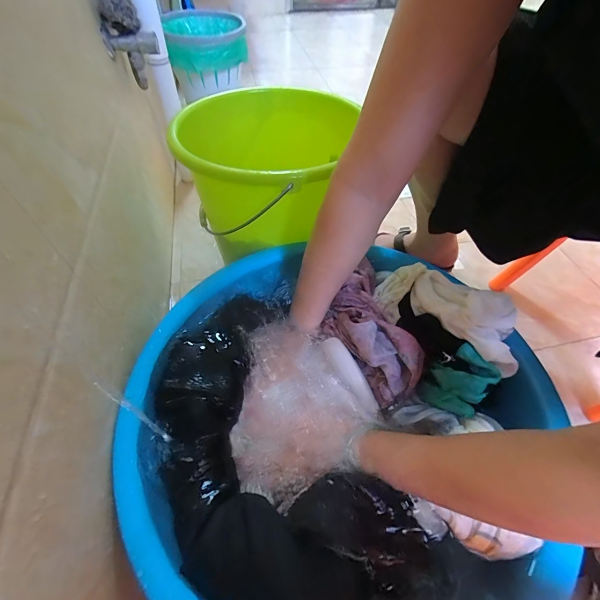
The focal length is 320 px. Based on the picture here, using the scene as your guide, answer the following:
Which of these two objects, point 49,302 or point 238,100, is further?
point 238,100

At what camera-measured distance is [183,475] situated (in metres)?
0.319

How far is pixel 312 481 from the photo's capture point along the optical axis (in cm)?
34.3

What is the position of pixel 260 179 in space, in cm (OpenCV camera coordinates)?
(-5.2, -15.5, 41.3)

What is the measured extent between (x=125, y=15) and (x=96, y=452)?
25.50 inches

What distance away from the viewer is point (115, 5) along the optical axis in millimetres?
497

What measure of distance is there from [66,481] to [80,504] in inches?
1.19

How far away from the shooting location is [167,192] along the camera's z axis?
2.632 feet

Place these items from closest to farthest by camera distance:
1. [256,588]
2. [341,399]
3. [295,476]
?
[256,588]
[295,476]
[341,399]

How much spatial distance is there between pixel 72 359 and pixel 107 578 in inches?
7.92

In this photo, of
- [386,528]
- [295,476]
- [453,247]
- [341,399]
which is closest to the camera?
[386,528]

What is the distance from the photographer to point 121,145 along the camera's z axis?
0.510m

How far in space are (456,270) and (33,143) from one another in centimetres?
75.3

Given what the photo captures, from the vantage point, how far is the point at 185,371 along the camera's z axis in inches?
15.30

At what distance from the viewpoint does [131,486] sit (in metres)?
0.312

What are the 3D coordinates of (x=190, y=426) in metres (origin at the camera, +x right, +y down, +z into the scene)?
(-0.118, 0.137, 0.345)

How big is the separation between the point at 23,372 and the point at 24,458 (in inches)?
2.30

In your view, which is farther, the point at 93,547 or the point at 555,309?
the point at 555,309

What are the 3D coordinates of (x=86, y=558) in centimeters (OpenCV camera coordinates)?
(-17.7, 21.5, 26.6)

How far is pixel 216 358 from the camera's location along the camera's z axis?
0.409 m

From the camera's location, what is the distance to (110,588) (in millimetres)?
292

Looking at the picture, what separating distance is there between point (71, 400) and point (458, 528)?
368mm

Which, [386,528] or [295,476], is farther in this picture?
[295,476]
